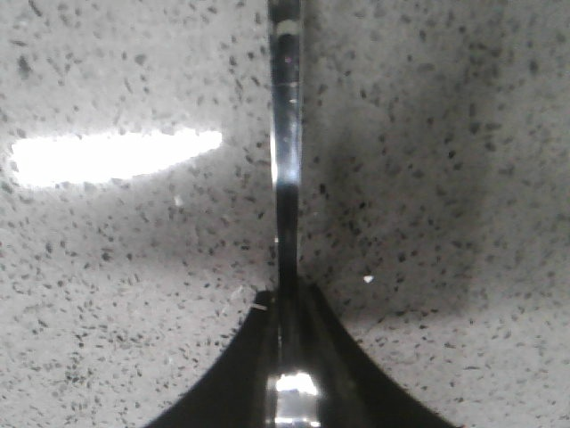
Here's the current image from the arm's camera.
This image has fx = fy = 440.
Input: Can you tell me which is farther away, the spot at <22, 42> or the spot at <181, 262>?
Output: the spot at <181, 262>
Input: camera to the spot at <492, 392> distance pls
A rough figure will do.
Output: about 15 cm
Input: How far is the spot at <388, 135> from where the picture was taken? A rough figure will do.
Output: about 11 cm
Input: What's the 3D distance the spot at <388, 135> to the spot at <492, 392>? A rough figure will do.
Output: about 10 cm
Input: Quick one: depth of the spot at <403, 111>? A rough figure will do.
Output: about 11 cm
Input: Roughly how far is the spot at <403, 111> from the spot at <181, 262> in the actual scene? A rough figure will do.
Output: about 7 cm
